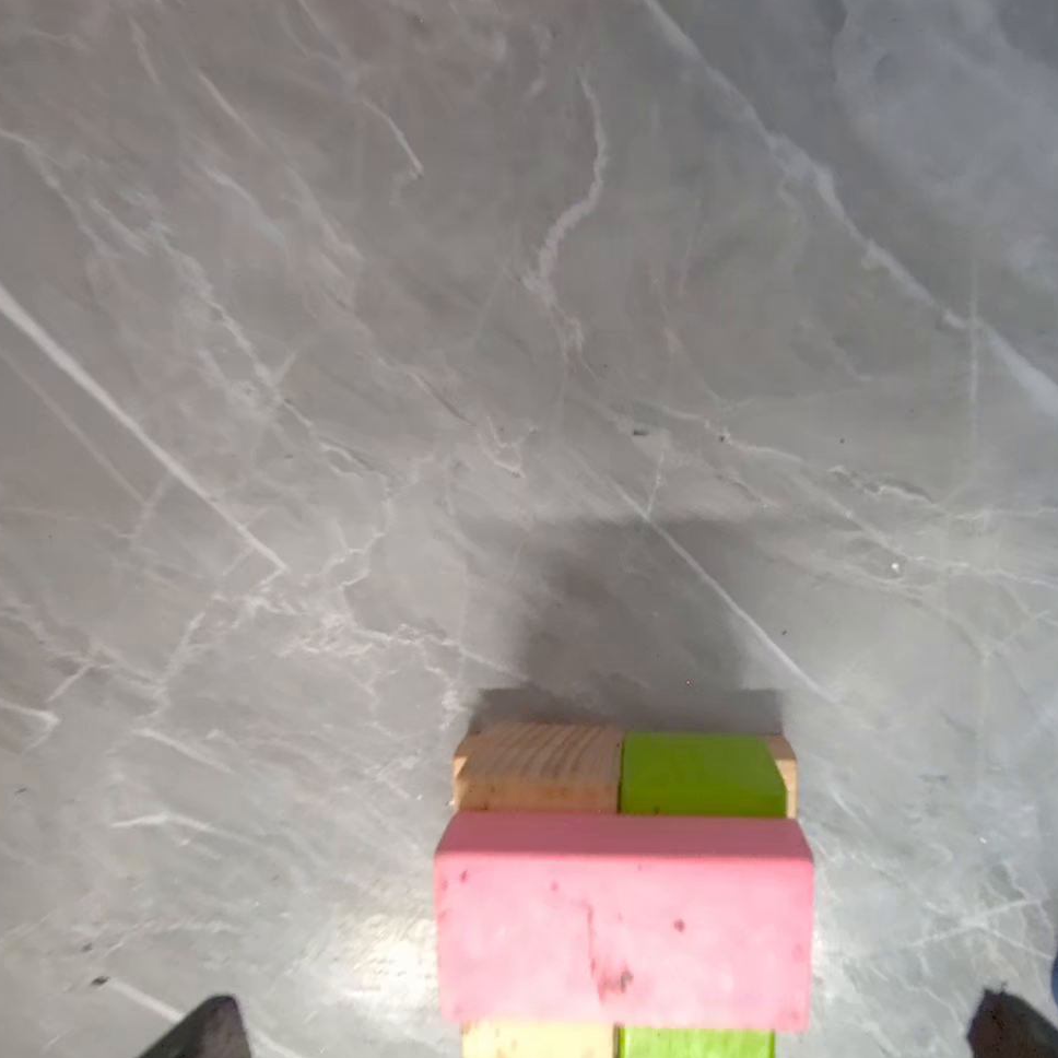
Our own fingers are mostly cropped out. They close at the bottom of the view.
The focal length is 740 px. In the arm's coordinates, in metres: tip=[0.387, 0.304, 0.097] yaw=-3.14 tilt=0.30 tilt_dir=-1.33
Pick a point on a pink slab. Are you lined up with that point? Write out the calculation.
Pink slab: pixel (624, 923)
Going straight down, the gripper lands at: (613, 926)
Offset right in the image ≈ 0.002 m
Offset up in the image ≈ 0.000 m
Image right, in the arm's axes = (cos(yaw), sin(yaw)) = (cos(-3.14), sin(-3.14)) = (-1.000, -0.002)
Image up, in the arm's axes = (-sin(yaw), cos(yaw)) = (0.002, -1.000)
Move = offset right × image right + offset up × image up = 0.002 × (-1.000, -0.002) + 0.000 × (0.002, -1.000) = (-0.002, 0.000) m
New position = tip + move = (0.387, 0.304) + (-0.002, 0.000) = (0.385, 0.304) m
Distance to move = √((-0.002)² + 0.000²) = 0.002 m
Lined up (within 0.02 m)? 0.002 < 0.02, so yes
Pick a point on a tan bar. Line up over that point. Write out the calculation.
Tan bar: pixel (538, 766)
Going straight down, the gripper lands at: (613, 926)
Offset right in the image ≈ -0.015 m
Offset up in the image ≈ 0.017 m
Image right, in the arm's axes = (cos(yaw), sin(yaw)) = (cos(-3.14), sin(-3.14)) = (-1.000, -0.002)
Image up, in the arm's axes = (-sin(yaw), cos(yaw)) = (0.002, -1.000)
Move = offset right × image right + offset up × image up = -0.015 × (-1.000, -0.002) + 0.017 × (0.002, -1.000) = (0.015, -0.017) m
New position = tip + move = (0.387, 0.304) + (0.015, -0.017) = (0.402, 0.287) m
Distance to move = √(0.015² + (-0.017)²) = 0.023 m
Lined up before the move (within 0.02 m)? 0.023 ≥ 0.02, so no
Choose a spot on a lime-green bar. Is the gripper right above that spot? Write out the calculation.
Lime-green bar: pixel (704, 774)
Going straight down, the gripper lands at: (613, 926)
Offset right in the image ≈ 0.016 m
Offset up in the image ≈ 0.015 m
Image right, in the arm's axes = (cos(yaw), sin(yaw)) = (cos(-3.14), sin(-3.14)) = (-1.000, -0.002)
Image up, in the arm's axes = (-sin(yaw), cos(yaw)) = (0.002, -1.000)
Move = offset right × image right + offset up × image up = 0.016 × (-1.000, -0.002) + 0.015 × (0.002, -1.000) = (-0.016, -0.015) m
New position = tip + move = (0.387, 0.304) + (-0.016, -0.015) = (0.371, 0.289) m
Distance to move = √((-0.016)² + (-0.015)²) = 0.022 m
Lined up (within 0.02 m)? 0.022 ≥ 0.02, so no
